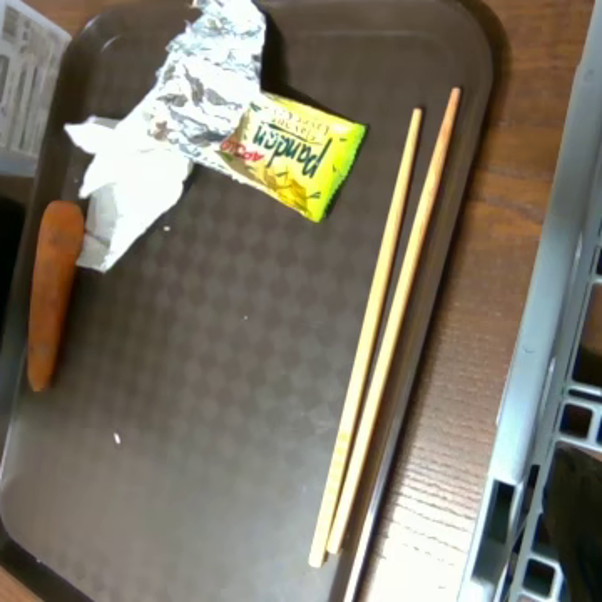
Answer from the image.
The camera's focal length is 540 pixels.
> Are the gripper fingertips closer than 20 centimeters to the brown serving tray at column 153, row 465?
No.
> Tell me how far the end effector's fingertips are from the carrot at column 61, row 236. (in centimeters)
The carrot at column 61, row 236 is 31.6 centimeters away.
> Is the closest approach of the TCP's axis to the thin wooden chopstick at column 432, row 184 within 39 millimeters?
No.
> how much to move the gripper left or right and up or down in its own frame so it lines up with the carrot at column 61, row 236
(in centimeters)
It's 14.3 centimeters left and 4.3 centimeters down in the gripper's frame.
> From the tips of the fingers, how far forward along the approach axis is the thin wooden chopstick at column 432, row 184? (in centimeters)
It's 19.2 centimeters.
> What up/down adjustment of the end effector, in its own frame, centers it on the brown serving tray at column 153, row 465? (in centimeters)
The gripper should go 16.7 centimeters down.
